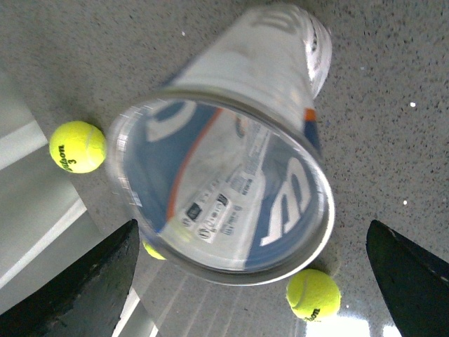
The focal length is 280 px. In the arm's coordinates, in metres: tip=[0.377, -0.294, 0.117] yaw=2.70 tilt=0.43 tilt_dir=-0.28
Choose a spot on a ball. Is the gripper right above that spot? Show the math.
Ball: pixel (77, 144)
Going straight down, the gripper lands at: (324, 87)
Offset right in the picture ~ -0.271 m
Offset up in the picture ~ -0.096 m
Picture right, in the arm's axes = (cos(yaw), sin(yaw)) = (cos(2.70), sin(2.70)) = (-0.904, 0.427)
Picture up, in the arm's axes = (-sin(yaw), cos(yaw)) = (-0.427, -0.904)
Move = offset right * picture right + offset up * picture up = -0.271 * (-0.904, 0.427) + (-0.096) * (-0.427, -0.904) = (0.286, -0.029) m
New position = tip + move = (0.377, -0.294) + (0.286, -0.029) = (0.663, -0.323) m
Length of the move = sqrt(0.286**2 + (-0.029)**2) = 0.287 m
Lined up (within 0.02 m)? 0.287 >= 0.02, so no
